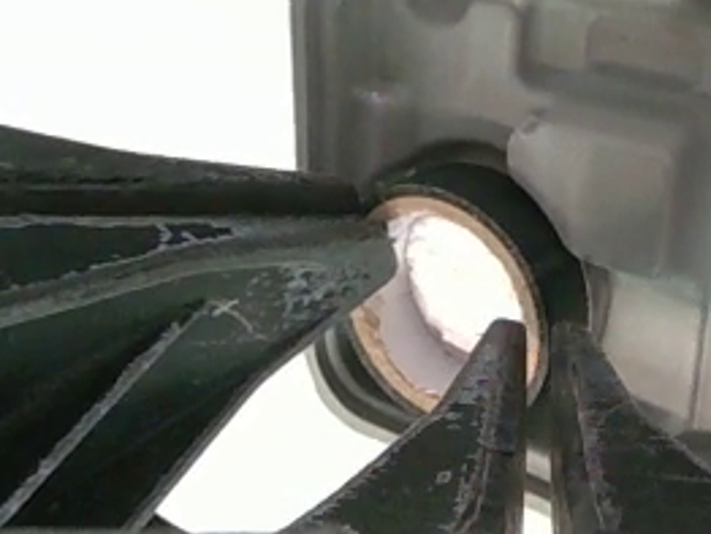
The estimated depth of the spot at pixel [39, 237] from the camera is 13cm.
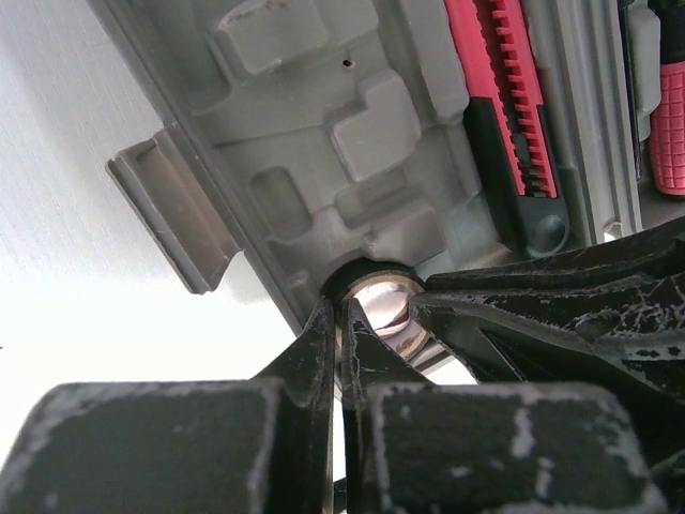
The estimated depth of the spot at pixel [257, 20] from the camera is 11cm.
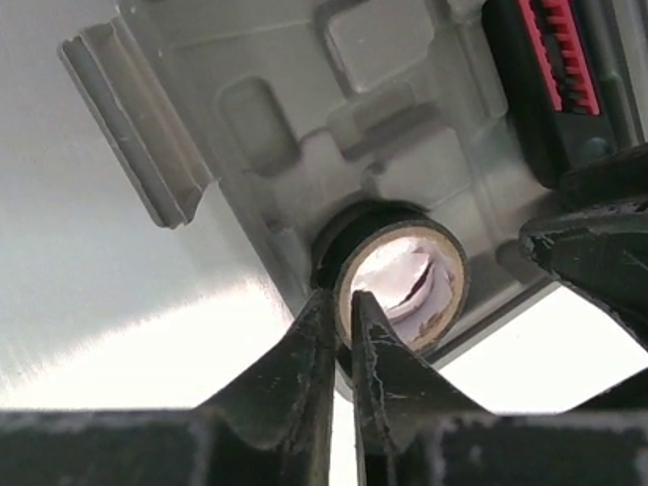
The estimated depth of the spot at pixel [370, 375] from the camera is 9cm.
